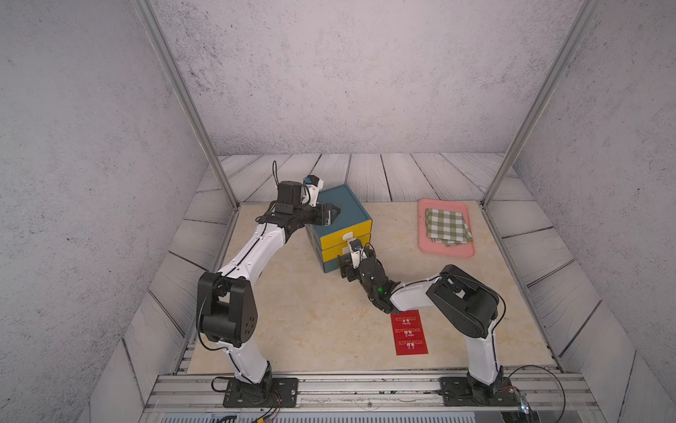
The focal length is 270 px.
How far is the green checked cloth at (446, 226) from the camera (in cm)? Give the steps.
Physical span: about 17.7 cm
Edge pixels: (425, 226), (467, 226)
Span in pixels = 467 - 425 = 42 px
Depth = focal length * physical span / span in pixels = 270 * 17.7 / 42 = 113.8 cm
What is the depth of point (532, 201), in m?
0.970
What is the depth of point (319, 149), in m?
1.066
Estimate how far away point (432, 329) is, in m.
0.866
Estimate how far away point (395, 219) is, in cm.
117.7
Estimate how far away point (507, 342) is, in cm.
84.2
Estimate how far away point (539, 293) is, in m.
0.944
